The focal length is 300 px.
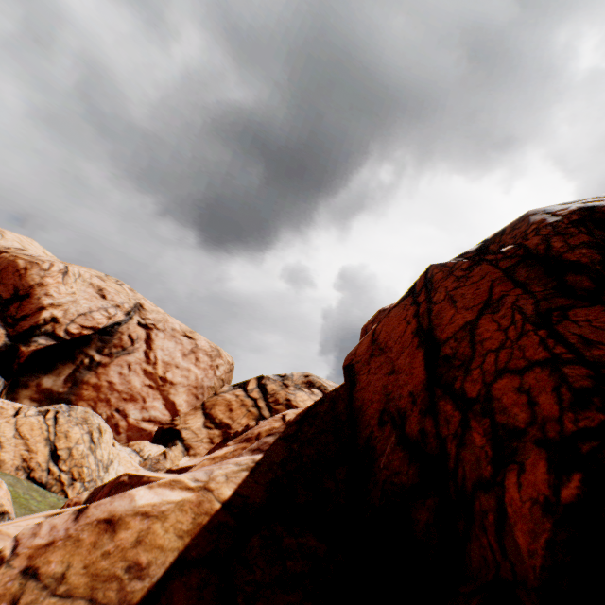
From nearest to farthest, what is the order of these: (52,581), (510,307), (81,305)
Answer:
(52,581) → (510,307) → (81,305)

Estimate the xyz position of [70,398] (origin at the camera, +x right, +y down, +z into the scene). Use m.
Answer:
(-22.50, 9.30, 29.33)

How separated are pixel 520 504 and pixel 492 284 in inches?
231

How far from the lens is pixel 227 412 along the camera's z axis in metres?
34.8

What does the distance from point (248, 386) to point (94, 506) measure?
33.2m

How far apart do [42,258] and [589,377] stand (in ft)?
135

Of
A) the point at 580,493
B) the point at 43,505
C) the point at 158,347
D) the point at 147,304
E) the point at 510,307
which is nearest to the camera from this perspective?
the point at 580,493

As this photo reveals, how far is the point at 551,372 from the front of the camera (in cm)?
583

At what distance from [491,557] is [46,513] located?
592 inches

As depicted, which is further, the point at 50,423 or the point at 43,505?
the point at 50,423

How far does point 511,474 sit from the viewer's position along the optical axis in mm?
5527

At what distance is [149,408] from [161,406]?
1.16 meters

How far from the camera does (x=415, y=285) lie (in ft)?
44.0

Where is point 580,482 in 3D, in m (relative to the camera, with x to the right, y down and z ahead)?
(4.33, 2.80, 4.71)

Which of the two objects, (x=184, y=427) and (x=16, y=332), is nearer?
(x=16, y=332)

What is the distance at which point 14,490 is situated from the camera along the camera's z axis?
1527cm

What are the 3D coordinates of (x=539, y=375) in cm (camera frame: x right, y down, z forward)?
(475, 147, 607)

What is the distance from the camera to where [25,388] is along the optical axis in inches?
1089

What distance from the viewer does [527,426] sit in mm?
5781

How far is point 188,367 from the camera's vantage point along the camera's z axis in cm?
3762

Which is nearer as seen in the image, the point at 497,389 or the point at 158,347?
the point at 497,389

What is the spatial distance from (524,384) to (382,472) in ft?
15.9

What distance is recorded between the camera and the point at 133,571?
20.0ft
